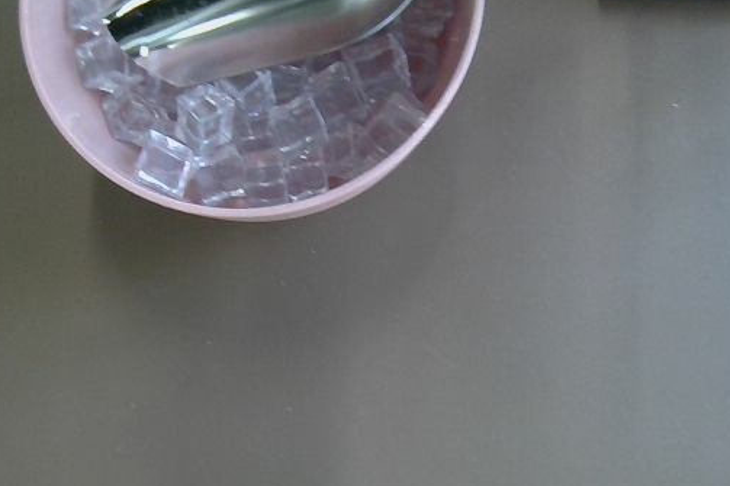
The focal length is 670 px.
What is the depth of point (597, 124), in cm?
36.9
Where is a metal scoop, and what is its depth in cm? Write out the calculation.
Position in the image: (189, 34)
Edge pixels: (111, 34), (369, 34)
Span in the image = 369 − 111 = 258 px
Physical span ≈ 11.4 cm
Depth = focal length × physical span ÷ span in the image = 670 × 11.4 ÷ 258 = 29.6 cm
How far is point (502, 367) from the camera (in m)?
0.360
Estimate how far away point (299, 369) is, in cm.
36.3
